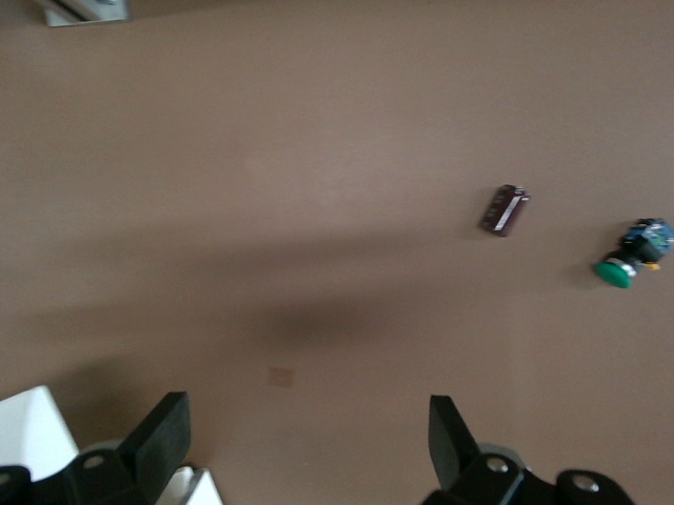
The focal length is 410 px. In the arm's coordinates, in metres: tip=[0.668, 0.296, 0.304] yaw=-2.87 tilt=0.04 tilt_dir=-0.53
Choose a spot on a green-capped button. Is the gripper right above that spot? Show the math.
Green-capped button: at (631, 255)
Where the gripper would land: (335, 283)
Gap right in the picture ~ 0.323 m
Gap up in the picture ~ 0.030 m
Picture right, in the arm's axes = (cos(yaw), sin(yaw)) = (cos(-2.87), sin(-2.87)) = (-0.963, -0.268)
Picture up, in the arm's axes = (-sin(yaw), cos(yaw)) = (0.268, -0.963)
Move = gap right * picture right + gap up * picture up = 0.323 * (-0.963, -0.268) + 0.030 * (0.268, -0.963) = (-0.303, -0.115) m
New position = tip + move = (0.668, 0.296) + (-0.303, -0.115) = (0.365, 0.181) m
Distance to move = sqrt((-0.303)**2 + (-0.115)**2) = 0.324 m
Lined up (within 0.02 m)? 0.324 >= 0.02, so no
